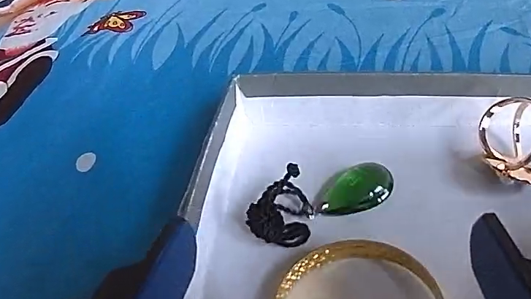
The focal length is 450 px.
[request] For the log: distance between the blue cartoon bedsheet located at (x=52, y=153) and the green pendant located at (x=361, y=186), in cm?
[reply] Roughly 17.1 cm
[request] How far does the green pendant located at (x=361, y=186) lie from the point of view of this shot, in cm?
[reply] Roughly 18.8 cm
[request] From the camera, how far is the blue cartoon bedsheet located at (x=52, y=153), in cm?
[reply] Roughly 21.6 cm
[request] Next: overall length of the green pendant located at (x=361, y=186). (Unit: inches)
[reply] Roughly 1.3 in
